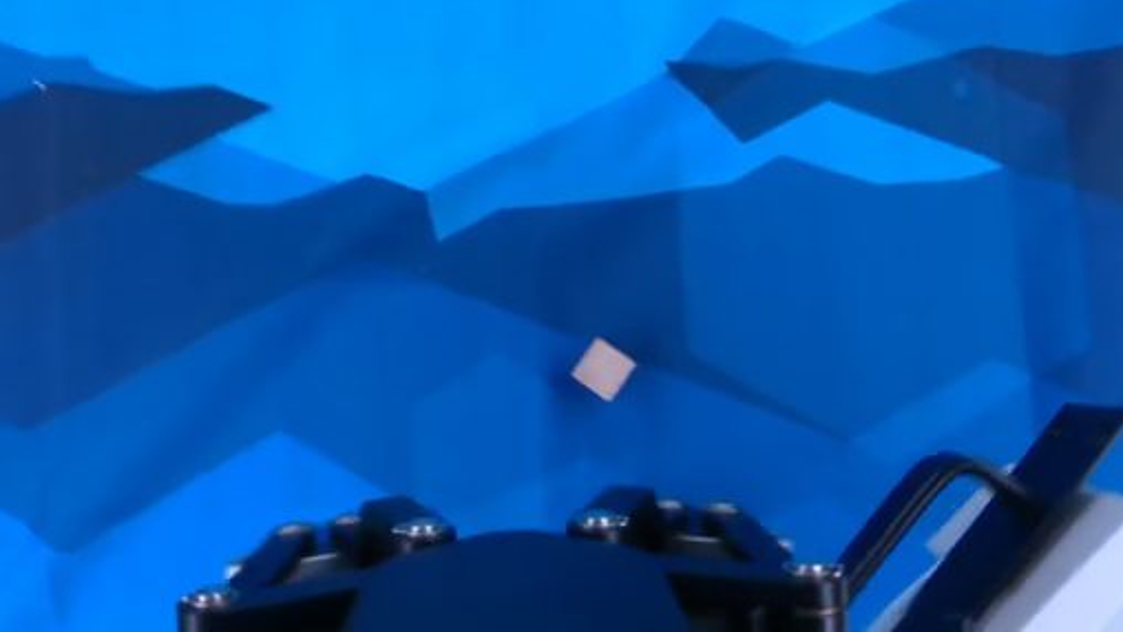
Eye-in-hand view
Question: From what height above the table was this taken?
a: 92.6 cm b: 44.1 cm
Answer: b

